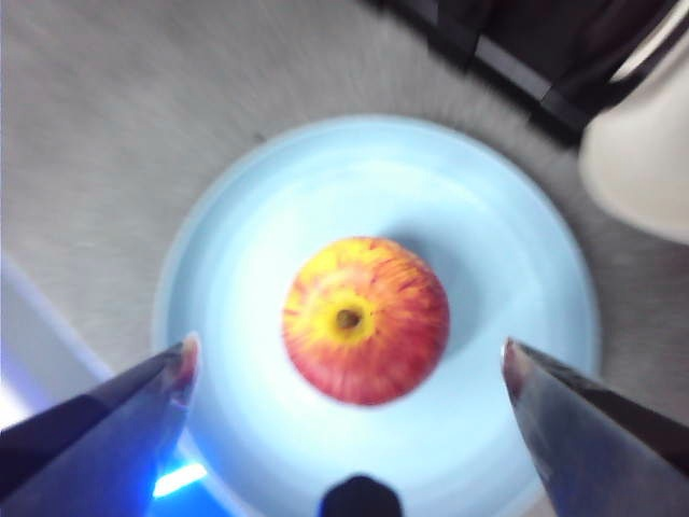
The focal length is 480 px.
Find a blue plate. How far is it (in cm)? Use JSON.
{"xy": [412, 182], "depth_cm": 23.7}
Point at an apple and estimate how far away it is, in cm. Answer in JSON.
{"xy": [367, 312], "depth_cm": 17.2}
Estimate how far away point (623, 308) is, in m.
0.224
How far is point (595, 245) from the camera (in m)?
0.227
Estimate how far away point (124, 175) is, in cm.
26.0
